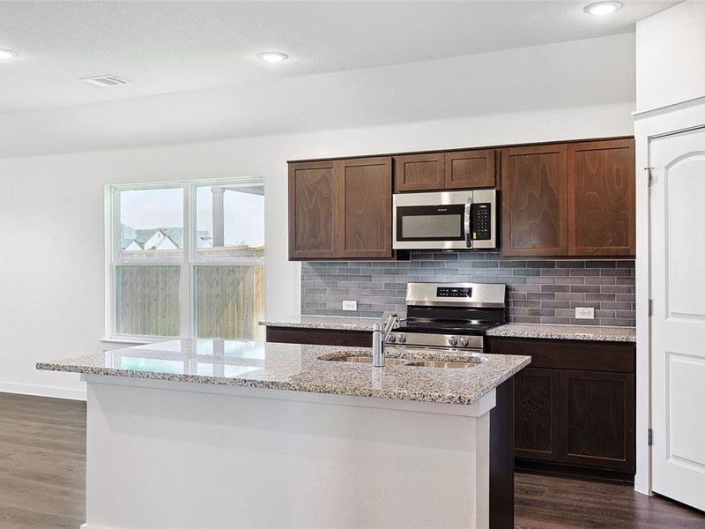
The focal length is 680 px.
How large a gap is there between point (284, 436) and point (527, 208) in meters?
2.54

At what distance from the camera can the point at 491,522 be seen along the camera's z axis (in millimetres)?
2627

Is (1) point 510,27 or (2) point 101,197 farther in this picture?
(2) point 101,197

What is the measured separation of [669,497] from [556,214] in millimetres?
1807

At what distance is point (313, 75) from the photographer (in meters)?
4.89

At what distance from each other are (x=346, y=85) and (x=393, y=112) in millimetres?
420

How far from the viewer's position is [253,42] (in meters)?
4.16

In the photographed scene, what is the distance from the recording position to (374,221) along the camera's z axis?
16.4ft

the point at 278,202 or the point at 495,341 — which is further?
the point at 278,202

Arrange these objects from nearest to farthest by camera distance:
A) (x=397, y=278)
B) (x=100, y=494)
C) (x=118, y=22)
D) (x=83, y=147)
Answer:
(x=100, y=494), (x=118, y=22), (x=397, y=278), (x=83, y=147)

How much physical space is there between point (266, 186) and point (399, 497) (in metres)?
3.68

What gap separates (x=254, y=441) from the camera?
2768 millimetres

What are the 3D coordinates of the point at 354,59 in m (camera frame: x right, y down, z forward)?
(0.02, -1.35, 4.49)

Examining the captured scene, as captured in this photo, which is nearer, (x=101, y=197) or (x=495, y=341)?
(x=495, y=341)

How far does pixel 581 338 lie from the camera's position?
13.3ft

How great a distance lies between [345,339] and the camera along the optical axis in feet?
15.7

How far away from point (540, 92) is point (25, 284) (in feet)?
17.4

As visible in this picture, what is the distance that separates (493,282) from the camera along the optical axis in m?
4.94

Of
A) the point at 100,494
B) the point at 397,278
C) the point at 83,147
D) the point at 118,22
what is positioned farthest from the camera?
the point at 83,147

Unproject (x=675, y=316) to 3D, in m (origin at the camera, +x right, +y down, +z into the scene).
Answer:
(1.75, 0.28, 3.65)

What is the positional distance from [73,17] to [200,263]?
2780 millimetres

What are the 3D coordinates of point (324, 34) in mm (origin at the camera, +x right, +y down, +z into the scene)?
(-163, -1354, 4007)

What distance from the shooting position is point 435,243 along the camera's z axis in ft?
15.6
